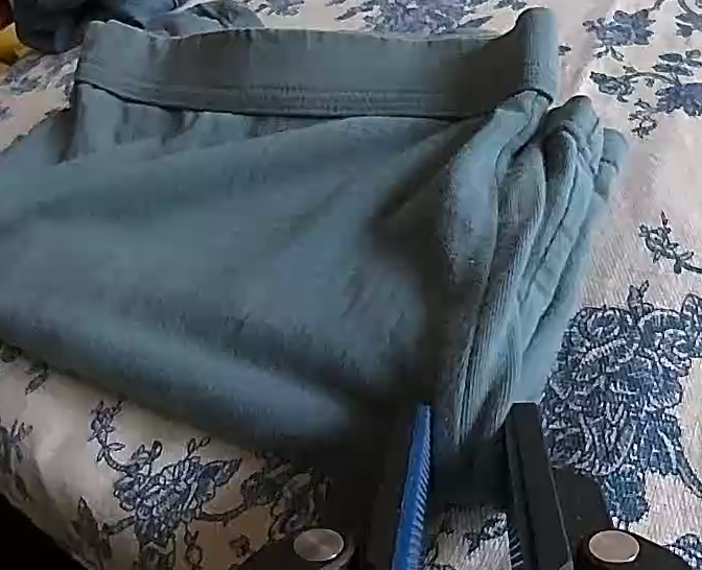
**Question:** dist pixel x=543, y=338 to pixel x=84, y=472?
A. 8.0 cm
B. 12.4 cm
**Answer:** B

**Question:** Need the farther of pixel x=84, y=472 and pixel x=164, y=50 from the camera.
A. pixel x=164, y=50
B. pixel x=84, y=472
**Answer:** A

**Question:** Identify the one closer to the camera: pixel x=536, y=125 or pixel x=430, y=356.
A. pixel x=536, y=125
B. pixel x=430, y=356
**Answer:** B

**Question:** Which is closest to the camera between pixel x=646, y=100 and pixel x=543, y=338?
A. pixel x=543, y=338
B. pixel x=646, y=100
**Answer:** A

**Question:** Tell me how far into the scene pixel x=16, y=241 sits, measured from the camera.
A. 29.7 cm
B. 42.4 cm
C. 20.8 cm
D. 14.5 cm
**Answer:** C

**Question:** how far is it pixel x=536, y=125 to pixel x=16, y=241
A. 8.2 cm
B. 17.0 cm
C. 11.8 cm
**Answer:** B

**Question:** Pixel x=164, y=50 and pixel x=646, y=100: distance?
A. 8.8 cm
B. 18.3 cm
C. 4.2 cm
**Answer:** B

